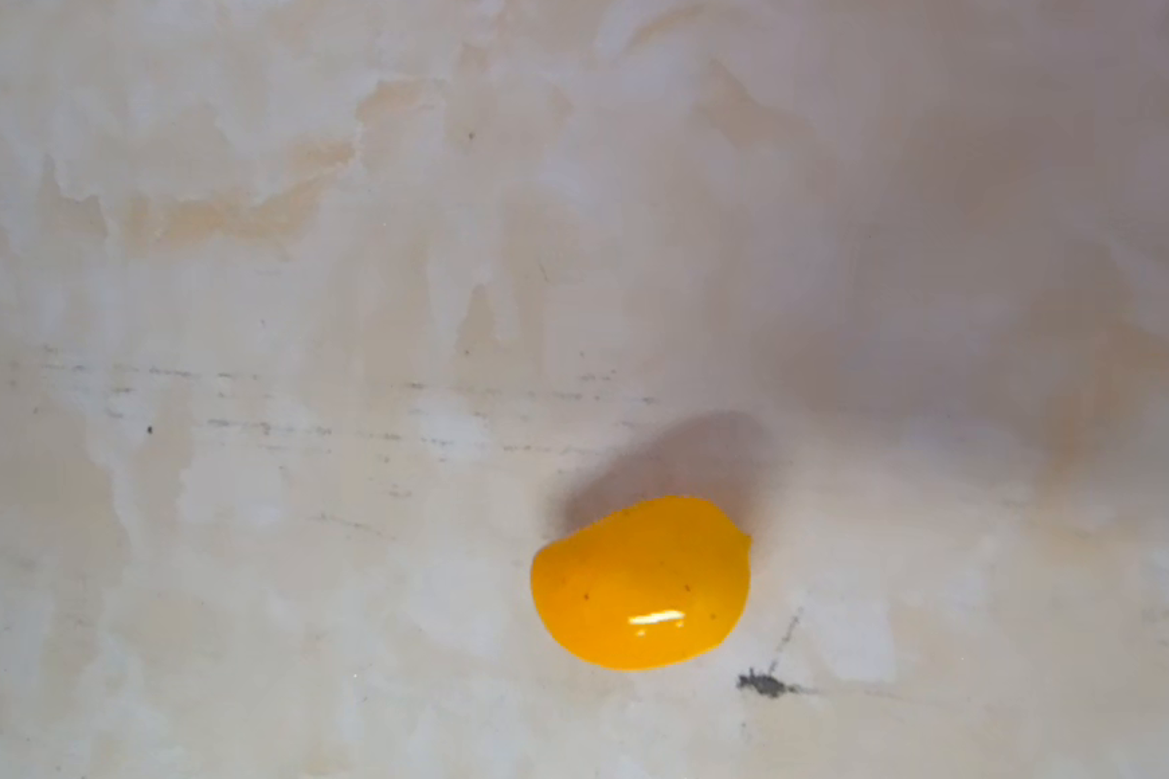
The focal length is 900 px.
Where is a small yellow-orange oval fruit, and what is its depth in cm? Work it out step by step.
Location: (644, 579)
Edges: (546, 625), (748, 549)
Apparent span = √((748 − 546)² + (625 − 549)²) = 216 px
Actual span ≈ 3.7 cm
Distance from the camera = focal length × actual span / apparent span = 900 × 3.7 / 216 = 15.4 cm
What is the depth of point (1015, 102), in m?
0.15
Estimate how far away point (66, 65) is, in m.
0.21
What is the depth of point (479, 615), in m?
0.18
